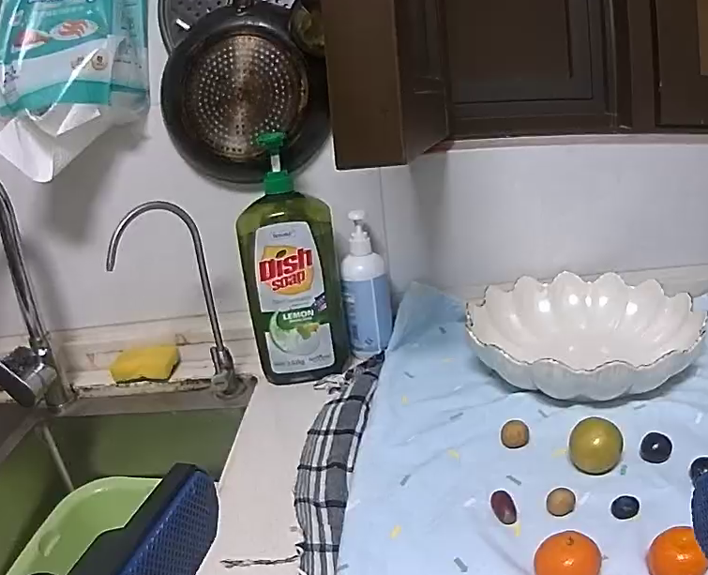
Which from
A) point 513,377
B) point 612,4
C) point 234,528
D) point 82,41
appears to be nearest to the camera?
point 234,528

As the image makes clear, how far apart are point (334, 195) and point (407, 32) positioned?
1.015 ft

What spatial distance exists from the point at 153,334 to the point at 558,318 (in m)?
0.574

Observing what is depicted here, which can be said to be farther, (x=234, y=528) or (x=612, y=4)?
(x=612, y=4)

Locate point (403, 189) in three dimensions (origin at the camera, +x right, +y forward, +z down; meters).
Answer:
(0.063, 0.738, -0.126)

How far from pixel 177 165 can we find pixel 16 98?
247 mm

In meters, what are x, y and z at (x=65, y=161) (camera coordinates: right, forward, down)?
(-0.375, 0.662, -0.159)

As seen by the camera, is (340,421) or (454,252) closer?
(340,421)

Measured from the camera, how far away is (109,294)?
807 millimetres

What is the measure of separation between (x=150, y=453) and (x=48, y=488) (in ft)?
0.583

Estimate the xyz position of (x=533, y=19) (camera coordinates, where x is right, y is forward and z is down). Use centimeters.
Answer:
(26.2, 79.4, -41.9)

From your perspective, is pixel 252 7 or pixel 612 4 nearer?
pixel 252 7

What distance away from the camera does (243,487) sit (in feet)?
1.701

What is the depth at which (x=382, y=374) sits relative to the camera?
2.212 ft

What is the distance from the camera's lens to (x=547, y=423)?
1.768 feet

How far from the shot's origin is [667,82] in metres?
0.726

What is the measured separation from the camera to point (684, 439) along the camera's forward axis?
465mm

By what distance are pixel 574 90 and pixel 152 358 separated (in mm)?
749

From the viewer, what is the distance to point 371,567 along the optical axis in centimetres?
39.3

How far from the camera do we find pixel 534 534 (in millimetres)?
399

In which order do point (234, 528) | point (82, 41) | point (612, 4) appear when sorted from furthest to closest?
1. point (612, 4)
2. point (82, 41)
3. point (234, 528)

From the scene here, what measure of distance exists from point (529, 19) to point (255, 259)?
1.816 feet

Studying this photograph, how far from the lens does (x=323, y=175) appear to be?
73.5cm
